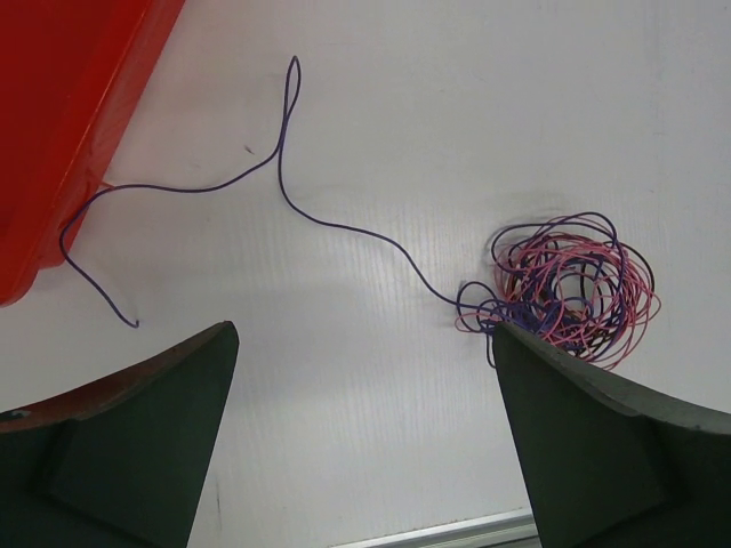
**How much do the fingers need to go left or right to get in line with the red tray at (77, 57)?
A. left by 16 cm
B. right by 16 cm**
A

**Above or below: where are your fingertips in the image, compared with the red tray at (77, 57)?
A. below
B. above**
A

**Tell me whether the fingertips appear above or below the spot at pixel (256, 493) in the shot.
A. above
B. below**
A

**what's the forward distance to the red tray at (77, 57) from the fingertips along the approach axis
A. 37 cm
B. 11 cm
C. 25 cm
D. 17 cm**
D

